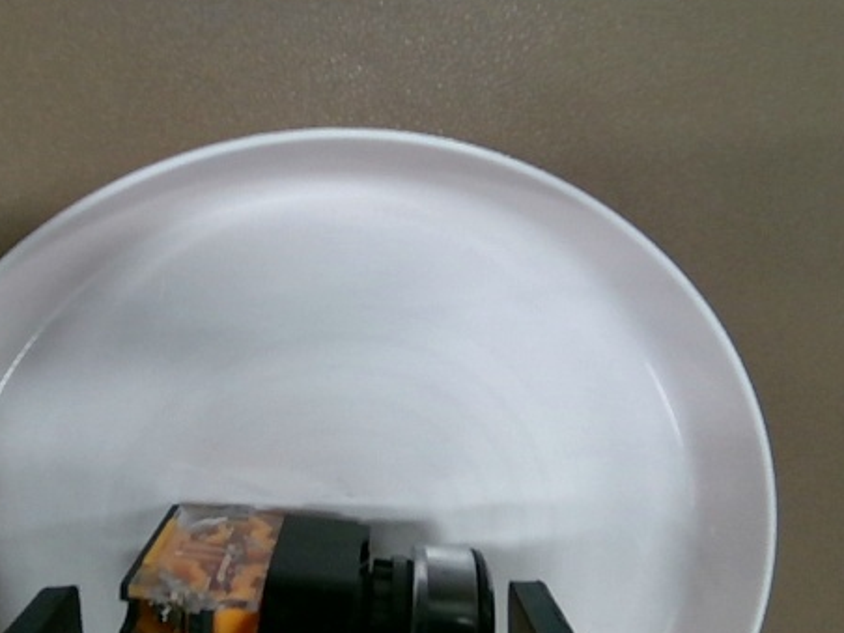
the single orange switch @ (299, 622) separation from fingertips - 0.039 meters.
